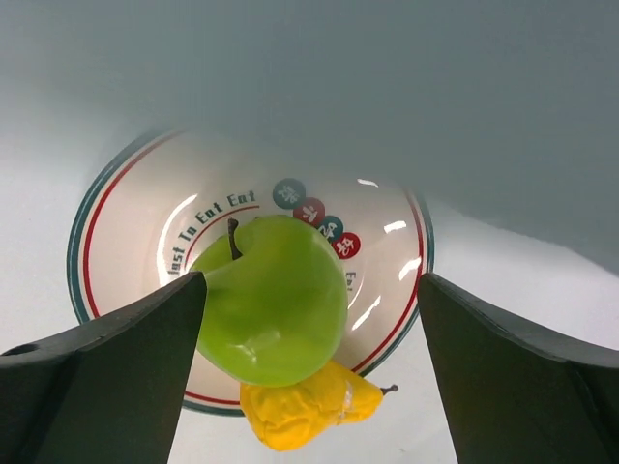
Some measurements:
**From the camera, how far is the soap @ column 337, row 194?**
I can't tell, because I don't see any soap.

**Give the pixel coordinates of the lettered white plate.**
column 116, row 214

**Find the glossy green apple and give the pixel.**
column 276, row 320

